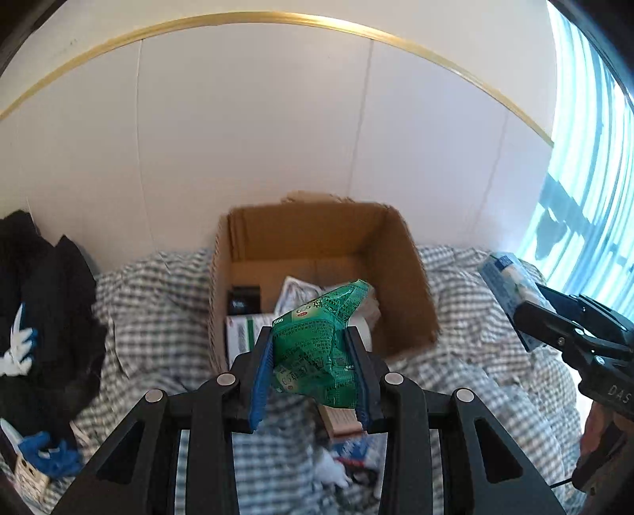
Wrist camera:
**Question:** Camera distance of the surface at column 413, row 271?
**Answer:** Somewhere near 31.1 centimeters.

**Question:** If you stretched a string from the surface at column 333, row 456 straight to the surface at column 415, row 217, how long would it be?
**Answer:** approx 47.5 centimeters

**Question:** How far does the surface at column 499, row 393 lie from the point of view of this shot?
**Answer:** The depth is 24.4 centimeters.

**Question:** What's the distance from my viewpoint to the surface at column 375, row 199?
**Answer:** 44.7 centimeters or so.

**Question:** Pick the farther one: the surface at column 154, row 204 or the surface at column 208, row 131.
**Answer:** The surface at column 154, row 204 sits farther back.

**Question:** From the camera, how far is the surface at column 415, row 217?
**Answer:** Depth: 48.8 centimeters.

